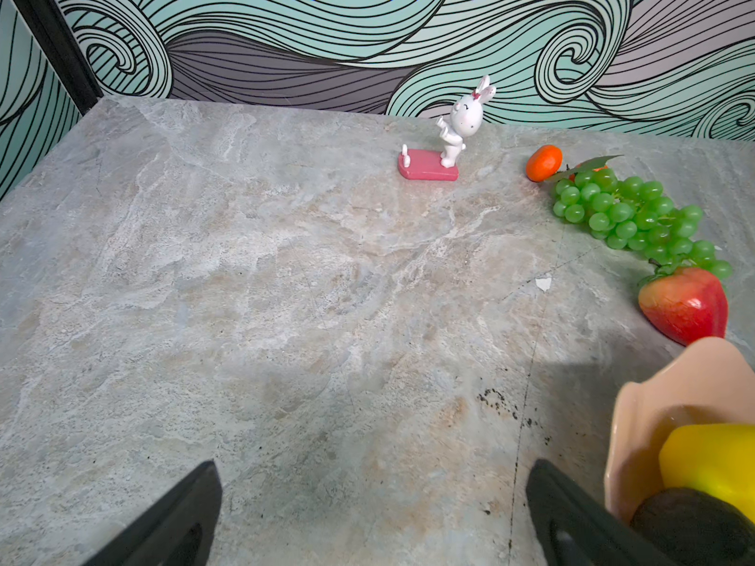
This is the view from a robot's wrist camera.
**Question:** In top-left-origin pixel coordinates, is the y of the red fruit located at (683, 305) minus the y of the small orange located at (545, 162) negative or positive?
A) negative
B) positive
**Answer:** B) positive

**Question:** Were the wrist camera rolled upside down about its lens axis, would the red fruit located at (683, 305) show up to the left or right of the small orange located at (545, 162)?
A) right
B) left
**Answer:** B) left

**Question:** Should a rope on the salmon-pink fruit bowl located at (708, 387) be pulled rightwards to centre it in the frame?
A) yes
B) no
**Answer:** B) no

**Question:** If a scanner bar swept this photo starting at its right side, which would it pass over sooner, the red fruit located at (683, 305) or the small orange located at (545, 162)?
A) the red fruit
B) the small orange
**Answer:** A) the red fruit

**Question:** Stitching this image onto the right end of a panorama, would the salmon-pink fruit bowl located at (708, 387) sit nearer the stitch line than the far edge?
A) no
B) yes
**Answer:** A) no

